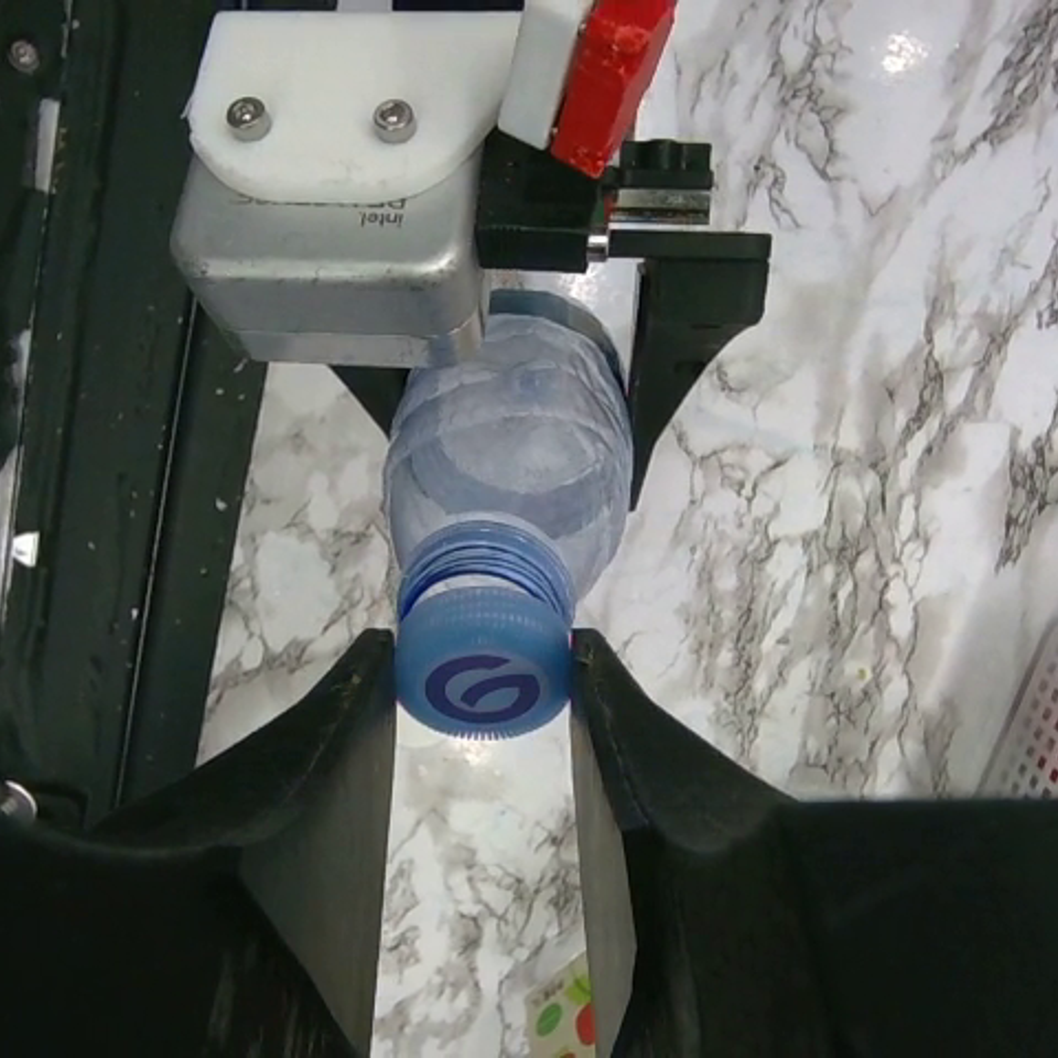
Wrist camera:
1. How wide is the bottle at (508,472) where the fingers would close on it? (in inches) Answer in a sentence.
To grasp the bottle at (508,472), the gripper must open about 2.2 inches.
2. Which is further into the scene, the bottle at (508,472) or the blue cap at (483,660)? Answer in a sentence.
Between the bottle at (508,472) and the blue cap at (483,660), the greater distance from the camera belongs to the bottle.
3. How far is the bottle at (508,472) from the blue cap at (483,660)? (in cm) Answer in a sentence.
distance from the bottle at (508,472) to the blue cap at (483,660) is roughly 6.1 centimeters
